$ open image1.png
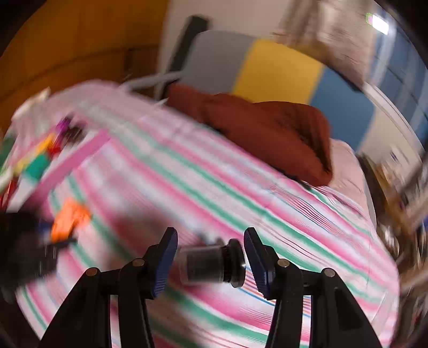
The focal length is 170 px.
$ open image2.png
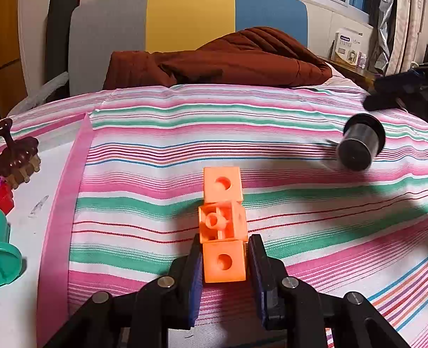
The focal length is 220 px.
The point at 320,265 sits twelve centimetres from the camera.
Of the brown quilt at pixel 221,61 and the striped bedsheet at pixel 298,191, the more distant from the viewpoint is the brown quilt.
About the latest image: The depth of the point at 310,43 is one hundred eight centimetres.
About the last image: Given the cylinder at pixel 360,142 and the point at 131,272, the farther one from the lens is the cylinder at pixel 360,142.
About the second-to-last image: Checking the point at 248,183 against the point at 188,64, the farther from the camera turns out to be the point at 188,64.
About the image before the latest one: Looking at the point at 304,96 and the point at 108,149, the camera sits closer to the point at 108,149.
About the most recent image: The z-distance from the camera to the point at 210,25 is seventy-six centimetres.
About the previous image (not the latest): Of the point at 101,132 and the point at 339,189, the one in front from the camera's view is the point at 101,132.
